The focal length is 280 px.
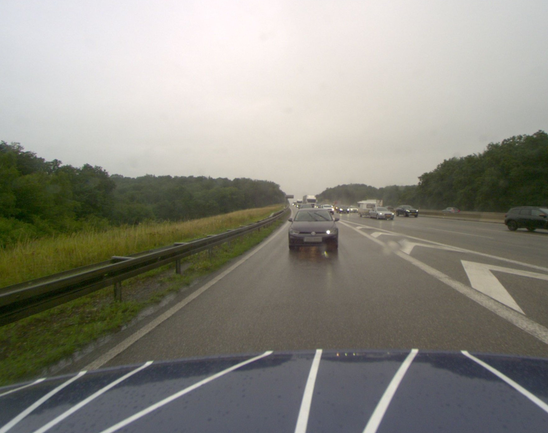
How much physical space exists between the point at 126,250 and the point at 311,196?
2546 inches

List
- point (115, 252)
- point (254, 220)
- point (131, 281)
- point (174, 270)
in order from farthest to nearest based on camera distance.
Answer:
1. point (254, 220)
2. point (115, 252)
3. point (174, 270)
4. point (131, 281)

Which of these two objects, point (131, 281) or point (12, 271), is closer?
point (131, 281)

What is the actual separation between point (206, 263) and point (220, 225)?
12515mm

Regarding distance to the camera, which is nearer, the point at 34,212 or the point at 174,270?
the point at 174,270

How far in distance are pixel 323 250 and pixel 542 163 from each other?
293 ft

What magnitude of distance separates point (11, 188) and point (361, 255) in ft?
159

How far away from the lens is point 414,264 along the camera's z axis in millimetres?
7175

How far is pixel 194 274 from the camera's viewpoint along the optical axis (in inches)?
292

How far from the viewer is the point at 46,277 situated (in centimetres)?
792

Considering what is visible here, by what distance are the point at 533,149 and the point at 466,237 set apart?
7937 centimetres

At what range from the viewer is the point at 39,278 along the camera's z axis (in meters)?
7.84

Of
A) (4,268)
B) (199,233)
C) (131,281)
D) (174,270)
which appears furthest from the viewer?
(199,233)

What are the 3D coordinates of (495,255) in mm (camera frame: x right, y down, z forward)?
(7149, 1253, 8056)

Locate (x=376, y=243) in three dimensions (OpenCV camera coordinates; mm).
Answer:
(4390, 1136, 11388)

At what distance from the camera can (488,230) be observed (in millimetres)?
17011

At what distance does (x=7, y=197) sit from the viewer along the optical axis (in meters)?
40.2

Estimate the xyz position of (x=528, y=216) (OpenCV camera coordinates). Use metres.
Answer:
(15.90, 0.04, 15.19)

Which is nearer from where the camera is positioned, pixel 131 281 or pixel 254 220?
pixel 131 281

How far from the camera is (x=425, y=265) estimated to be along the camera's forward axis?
7017 millimetres

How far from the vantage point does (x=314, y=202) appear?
73.7 m

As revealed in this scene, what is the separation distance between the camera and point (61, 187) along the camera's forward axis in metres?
51.2

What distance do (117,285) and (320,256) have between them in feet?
19.4
